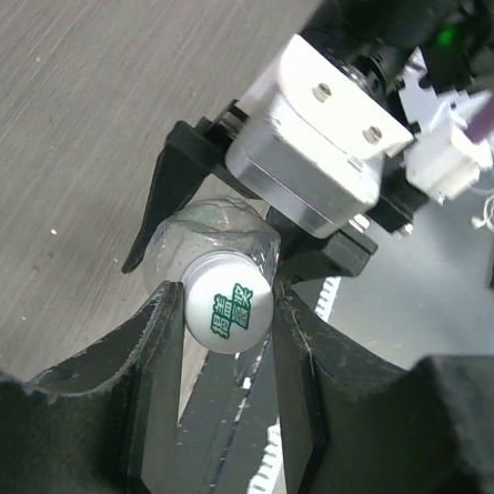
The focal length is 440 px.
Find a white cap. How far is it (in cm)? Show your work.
Position in the image: (228, 293)
Edge pixels: (225, 252), (232, 353)
Span in the image = sqrt((232 - 225)^2 + (353 - 252)^2) = 101 px
Physical span: about 3.4 cm
Depth = focal length * physical span / span in the image = 440 * 3.4 / 101 = 14.8 cm
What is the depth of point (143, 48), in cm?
48.3
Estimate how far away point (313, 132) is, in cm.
11.9
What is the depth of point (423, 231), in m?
0.650
